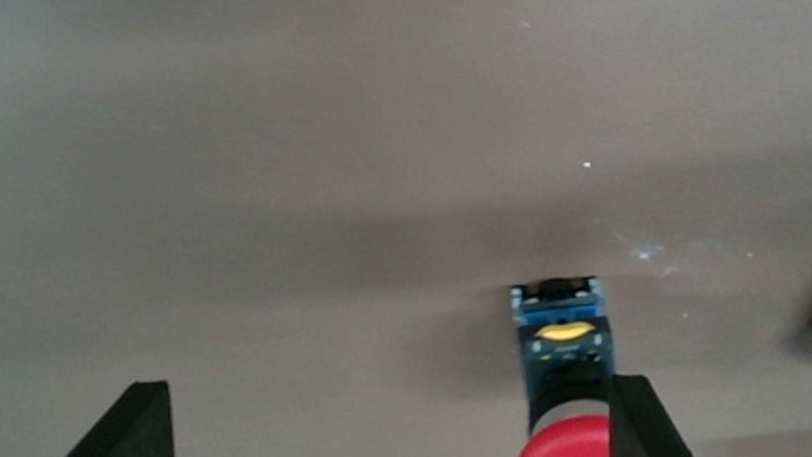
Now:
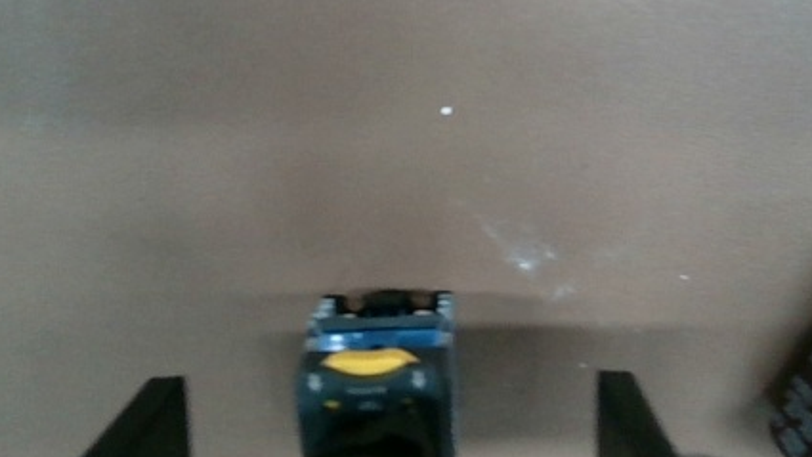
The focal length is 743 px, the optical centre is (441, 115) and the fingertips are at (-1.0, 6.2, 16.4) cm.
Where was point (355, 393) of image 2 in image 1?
[560, 350]
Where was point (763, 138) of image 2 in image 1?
[797, 162]
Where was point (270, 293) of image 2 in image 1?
[475, 286]
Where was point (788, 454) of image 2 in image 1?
out of view
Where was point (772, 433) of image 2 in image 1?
out of view
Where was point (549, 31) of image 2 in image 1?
[650, 108]
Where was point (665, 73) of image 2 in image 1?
[729, 126]
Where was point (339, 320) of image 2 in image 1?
[531, 303]
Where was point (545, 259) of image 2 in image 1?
[656, 251]
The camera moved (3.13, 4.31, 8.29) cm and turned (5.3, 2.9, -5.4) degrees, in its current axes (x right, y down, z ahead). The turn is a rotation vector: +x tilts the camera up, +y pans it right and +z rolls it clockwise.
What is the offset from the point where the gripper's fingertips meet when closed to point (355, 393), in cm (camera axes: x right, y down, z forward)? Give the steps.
Same point in image 1: (560, 350)
Lens distortion: small
Corrected for the turn = (560, 350) rotated by (-5.3, -2.9, 5.4) degrees = (499, 435)
Shift in x = 499 − 355 = 144 px
Pixels from centre = 499 − 441 = 58 px
Depth = (focal length × move right − pixels from centre × move ahead) ÷ shift = (743 × 3.13 − 58 × 8.29) ÷ 144 = (2325.59 − 480.82) ÷ 144 = 1844.77 ÷ 144 = 12.8 cm
Right of the camera = (x − centre x) × depth ÷ focal length = (355 − 441) × 12.8 ÷ 743 = -1.5 cm
Down from the camera = (y − centre y) × depth ÷ focal length = (393 − 115) × 12.8 ÷ 743 = 4.8 cm
Offset = (right, down, depth) − fingertips = (-1.5, 4.8, 12.8) − (-1.0, 6.2, 16.4) = (-0.5, -1.4, -3.6) cm
Between the fingers? maybe
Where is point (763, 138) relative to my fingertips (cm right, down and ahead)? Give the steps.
Same point in image 1: (797, 162)
Lens distortion: small
Corrected for the turn = (797, 162) rotated by (-5.3, -2.9, 5.4) degrees = (747, 261)
Shift in y = 261 − 138 = 123 px
Pixels from centre = 261 − 115 = 146 px
Depth = (focal length × move down − pixels from centre × move ahead) ÷ shift = (743 × 4.31 − 146 × 8.29) ÷ 123 = (3202.33 − 1210.34) ÷ 123 = 1991.99 ÷ 123 = 16.2 cm
Right of the camera = (x − centre x) × depth ÷ focal length = (763 − 441) × 16.2 ÷ 743 = 7.0 cm
Down from the camera = (y − centre y) × depth ÷ focal length = (138 − 115) × 16.2 ÷ 743 = 0.5 cm
Offset = (right, down, depth) − fingertips = (7.0, 0.5, 16.2) − (-1.0, 6.2, 16.4) = (8.0, -5.7, -0.2) cm
Between the fingers? no
